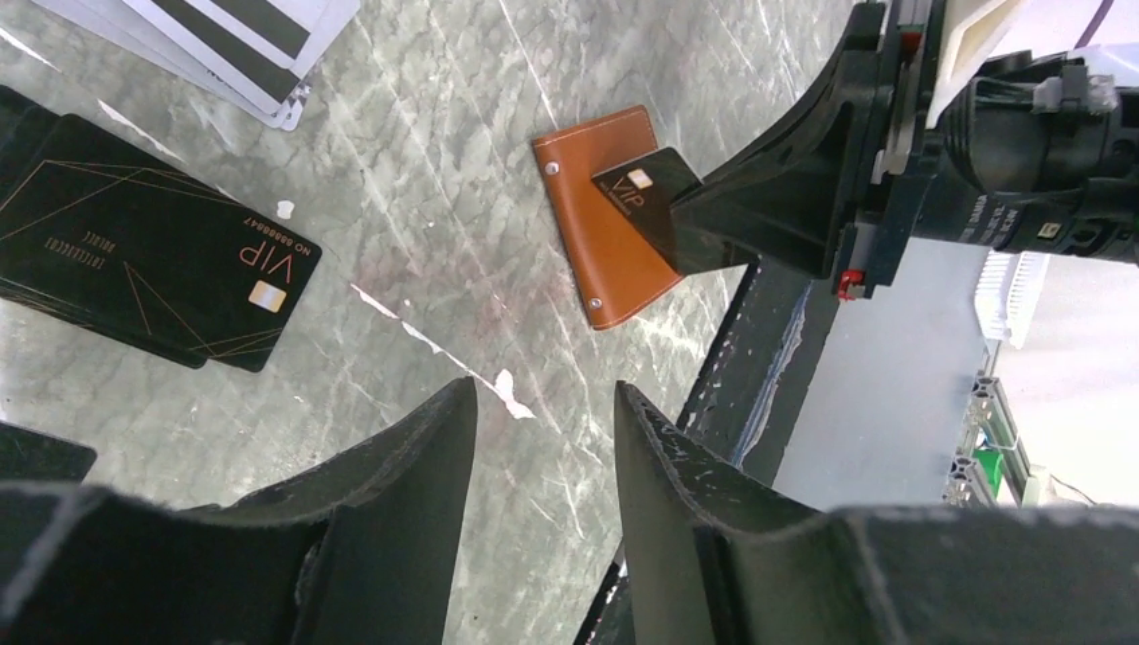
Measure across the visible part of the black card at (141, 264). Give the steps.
Actual span ≈ 5.6 cm
Edges: (108, 329), (188, 177)
Span in the image = √((188 - 108)² + (329 - 177)²) = 172 px
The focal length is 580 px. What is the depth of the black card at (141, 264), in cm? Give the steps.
Distance from the camera = focal length × actual span / span in the image = 580 × 5.6 / 172 = 18.9 cm
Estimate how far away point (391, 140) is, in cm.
24.5
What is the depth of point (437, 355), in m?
0.264
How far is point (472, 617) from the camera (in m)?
0.285
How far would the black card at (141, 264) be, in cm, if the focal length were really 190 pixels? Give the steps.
Distance from the camera = focal length × actual span / span in the image = 190 × 5.6 / 172 = 6.2 cm
